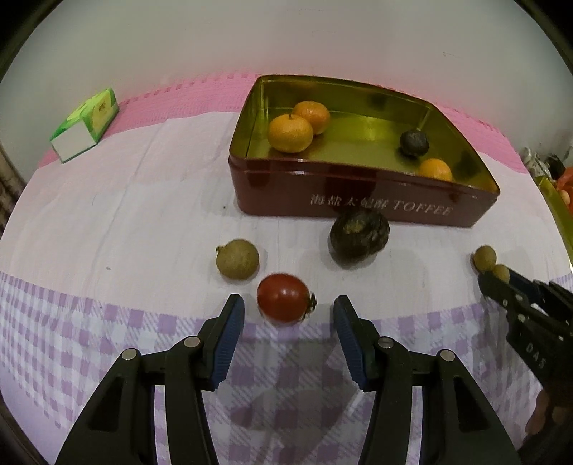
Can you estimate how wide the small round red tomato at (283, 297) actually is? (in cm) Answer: 3.0cm
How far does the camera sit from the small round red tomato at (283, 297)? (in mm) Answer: 108mm
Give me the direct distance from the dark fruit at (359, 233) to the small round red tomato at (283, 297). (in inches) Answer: 2.4in
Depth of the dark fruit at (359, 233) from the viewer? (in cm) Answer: 12.9cm
